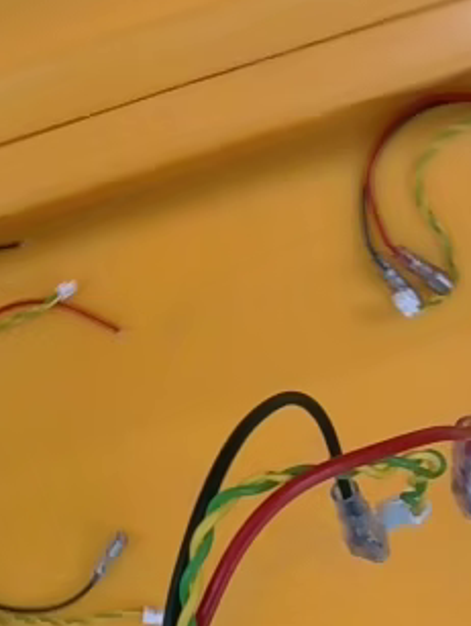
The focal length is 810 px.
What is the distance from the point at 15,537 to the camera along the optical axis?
276mm

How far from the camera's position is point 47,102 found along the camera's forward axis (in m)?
0.19

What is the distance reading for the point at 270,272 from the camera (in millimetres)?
271

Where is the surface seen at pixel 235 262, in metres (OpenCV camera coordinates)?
(0.000, -0.016, 0.269)

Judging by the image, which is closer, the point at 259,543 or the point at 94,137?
the point at 94,137

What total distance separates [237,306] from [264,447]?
0.05 m

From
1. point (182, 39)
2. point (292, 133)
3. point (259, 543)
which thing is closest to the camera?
point (182, 39)

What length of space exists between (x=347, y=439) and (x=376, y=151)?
0.313ft

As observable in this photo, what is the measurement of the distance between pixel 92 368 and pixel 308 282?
0.08m

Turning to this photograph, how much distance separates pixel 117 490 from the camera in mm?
277

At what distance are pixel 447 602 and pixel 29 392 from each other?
0.17m

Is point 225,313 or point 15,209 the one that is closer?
point 15,209

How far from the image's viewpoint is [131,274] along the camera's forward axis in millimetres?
266

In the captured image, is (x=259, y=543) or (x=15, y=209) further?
(x=259, y=543)

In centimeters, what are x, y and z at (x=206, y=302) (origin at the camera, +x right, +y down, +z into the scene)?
(-1.0, -0.3, 27.0)

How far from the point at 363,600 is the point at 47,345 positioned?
15.0 cm

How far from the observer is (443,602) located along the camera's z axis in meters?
0.30

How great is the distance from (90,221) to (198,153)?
72mm

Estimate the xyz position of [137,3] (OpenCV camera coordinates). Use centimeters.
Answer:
(-3.0, -9.1, 25.4)

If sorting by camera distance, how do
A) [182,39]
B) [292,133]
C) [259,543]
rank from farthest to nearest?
[259,543]
[292,133]
[182,39]

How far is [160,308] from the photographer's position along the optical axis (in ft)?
0.88

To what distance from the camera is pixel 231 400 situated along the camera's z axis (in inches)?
10.89

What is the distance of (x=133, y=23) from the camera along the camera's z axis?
25.5cm
